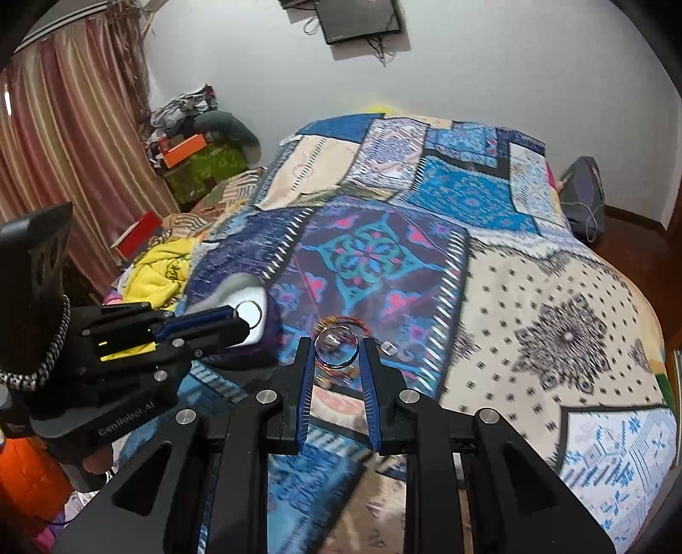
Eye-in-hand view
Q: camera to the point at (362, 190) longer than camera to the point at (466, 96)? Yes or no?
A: No.
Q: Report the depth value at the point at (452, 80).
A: 921 millimetres.
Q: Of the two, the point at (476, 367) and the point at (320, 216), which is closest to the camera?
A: The point at (476, 367).
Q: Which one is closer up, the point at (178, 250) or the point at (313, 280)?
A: The point at (313, 280).
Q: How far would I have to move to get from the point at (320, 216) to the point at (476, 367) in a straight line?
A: 257 millimetres.
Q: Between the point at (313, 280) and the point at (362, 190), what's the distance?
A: 237 millimetres.
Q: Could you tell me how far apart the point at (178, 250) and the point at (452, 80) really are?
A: 1392 millimetres.
